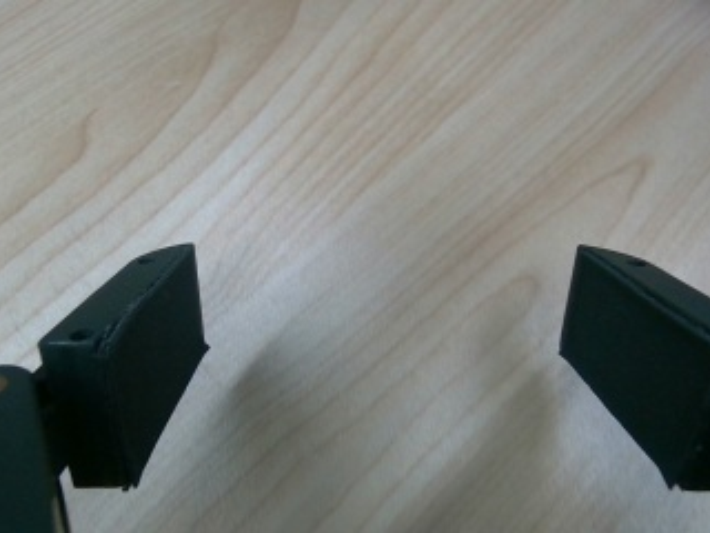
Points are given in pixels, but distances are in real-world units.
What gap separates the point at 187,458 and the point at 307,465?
0.090 ft

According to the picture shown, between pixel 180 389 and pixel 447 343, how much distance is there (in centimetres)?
6.1

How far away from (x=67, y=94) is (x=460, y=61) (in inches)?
5.04

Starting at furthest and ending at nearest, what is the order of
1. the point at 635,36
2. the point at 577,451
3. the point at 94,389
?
1. the point at 635,36
2. the point at 577,451
3. the point at 94,389

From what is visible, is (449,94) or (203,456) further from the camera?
(449,94)

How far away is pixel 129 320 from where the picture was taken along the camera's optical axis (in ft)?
0.230

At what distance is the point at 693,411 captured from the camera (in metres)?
0.061

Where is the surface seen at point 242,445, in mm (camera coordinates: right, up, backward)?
(-25, -41, -108)

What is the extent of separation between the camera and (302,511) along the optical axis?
0.335 ft

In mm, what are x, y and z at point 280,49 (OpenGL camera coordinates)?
(-25, 72, -159)

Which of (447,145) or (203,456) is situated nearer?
(203,456)

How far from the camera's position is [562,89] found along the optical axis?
14.7 centimetres

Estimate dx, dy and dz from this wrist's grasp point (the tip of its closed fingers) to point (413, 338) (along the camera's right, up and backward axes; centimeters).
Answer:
(0.7, -1.0, -0.3)

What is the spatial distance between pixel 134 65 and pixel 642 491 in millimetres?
186

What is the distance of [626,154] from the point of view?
0.448 feet

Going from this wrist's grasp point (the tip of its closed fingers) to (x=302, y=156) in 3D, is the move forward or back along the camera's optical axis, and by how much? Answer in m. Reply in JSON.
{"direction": "forward", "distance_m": 0.027}

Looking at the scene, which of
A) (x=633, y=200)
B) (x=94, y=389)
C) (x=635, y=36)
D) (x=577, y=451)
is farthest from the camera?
(x=635, y=36)

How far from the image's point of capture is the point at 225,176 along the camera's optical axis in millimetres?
139

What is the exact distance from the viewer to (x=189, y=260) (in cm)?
9.2

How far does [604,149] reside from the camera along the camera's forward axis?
5.40 inches

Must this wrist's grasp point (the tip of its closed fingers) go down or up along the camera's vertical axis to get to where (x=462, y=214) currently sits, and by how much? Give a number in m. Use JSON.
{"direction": "up", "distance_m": 0.022}

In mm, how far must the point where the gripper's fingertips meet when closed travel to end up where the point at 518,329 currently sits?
33

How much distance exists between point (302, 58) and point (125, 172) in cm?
6.7

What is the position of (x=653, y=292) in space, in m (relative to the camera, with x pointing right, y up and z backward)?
(0.043, -0.004, -0.069)

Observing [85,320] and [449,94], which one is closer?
[85,320]

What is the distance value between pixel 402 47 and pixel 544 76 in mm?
46

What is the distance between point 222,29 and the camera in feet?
0.540
